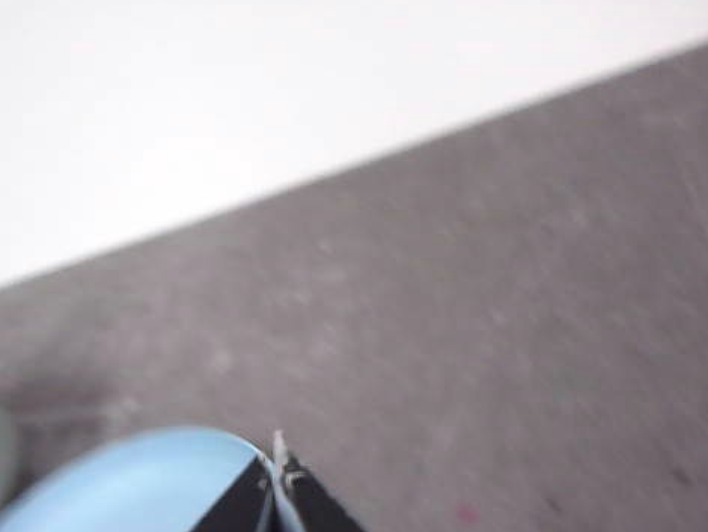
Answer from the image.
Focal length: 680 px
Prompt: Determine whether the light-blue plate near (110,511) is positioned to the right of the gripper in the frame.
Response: no

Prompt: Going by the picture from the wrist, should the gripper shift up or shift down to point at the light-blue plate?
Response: down

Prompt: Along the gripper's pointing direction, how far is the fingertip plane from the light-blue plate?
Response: about 21.7 centimeters

